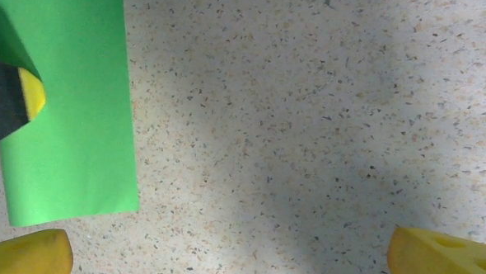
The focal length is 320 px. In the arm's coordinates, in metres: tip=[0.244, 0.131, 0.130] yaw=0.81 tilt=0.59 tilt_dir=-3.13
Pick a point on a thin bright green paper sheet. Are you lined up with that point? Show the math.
Thin bright green paper sheet: pixel (53, 22)
Going straight down, the gripper lands at: (309, 172)
Offset right in the image ≈ -0.172 m
Offset up in the image ≈ 0.104 m
Image right, in the arm's axes = (cos(yaw), sin(yaw)) = (cos(0.81), sin(0.81)) = (0.689, 0.724)
Image up, in the arm's axes = (-sin(yaw), cos(yaw)) = (-0.724, 0.689)
Move = offset right * image right + offset up * image up = -0.172 * (0.689, 0.724) + 0.104 * (-0.724, 0.689) = (-0.194, -0.053) m
Target = tip + move = (0.244, 0.131) + (-0.194, -0.053) = (0.050, 0.078) m
Distance to move = sqrt((-0.194)^2 + (-0.053)^2) = 0.201 m
Lined up (within 0.02 m)? 0.201 >= 0.02, so no
